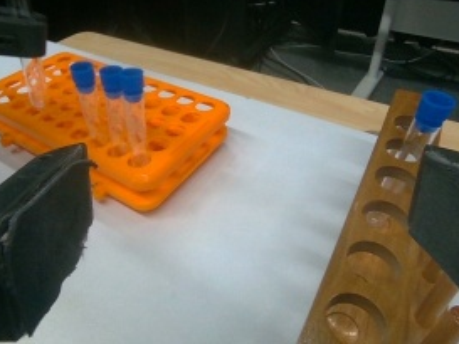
If a sideways scanning beam hits the blue-capped tube located at <133, 74> after the blue cap located at <437, 104>, is it travelling toward the left or right? left
Is it accurate to tell a viewer of this photo that the blue cap located at <437, 104> sits on the left side of the blue-capped tube located at <133, 74>? no
